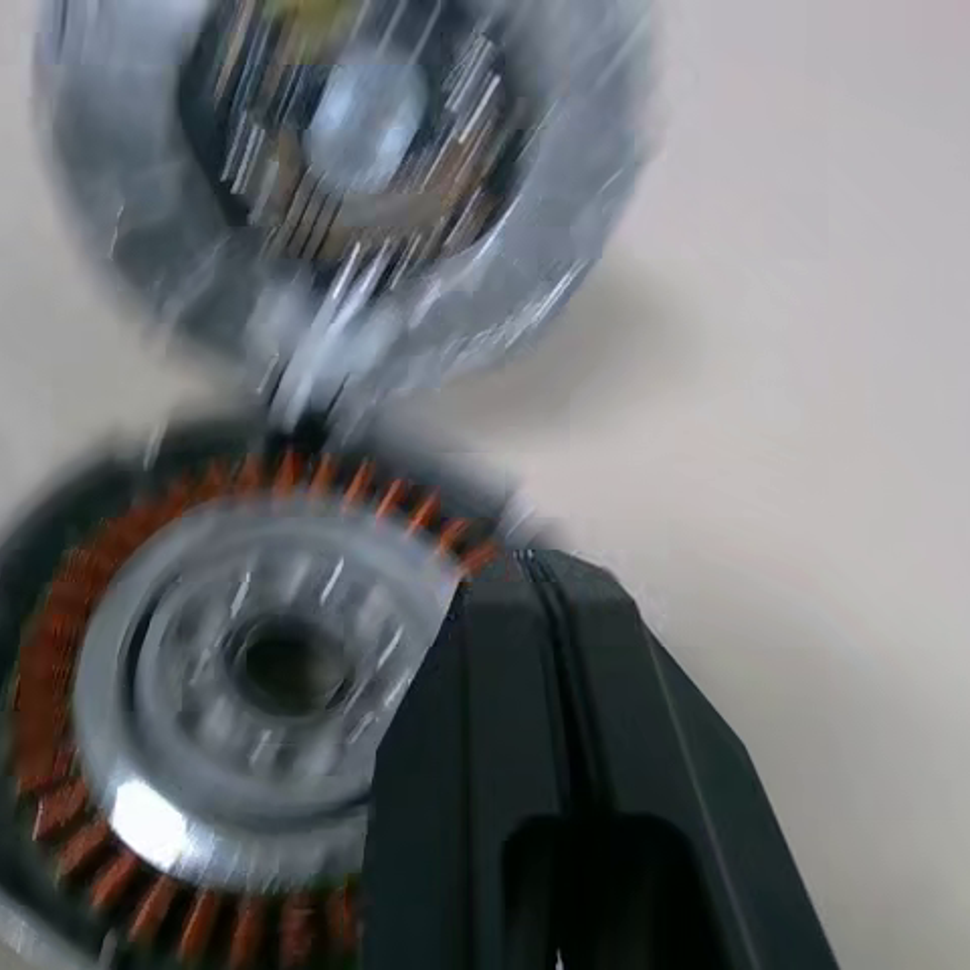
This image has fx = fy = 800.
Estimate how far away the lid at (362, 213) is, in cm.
12.9
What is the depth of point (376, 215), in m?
0.132
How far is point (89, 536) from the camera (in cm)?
12.6
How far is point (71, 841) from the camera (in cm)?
10.1
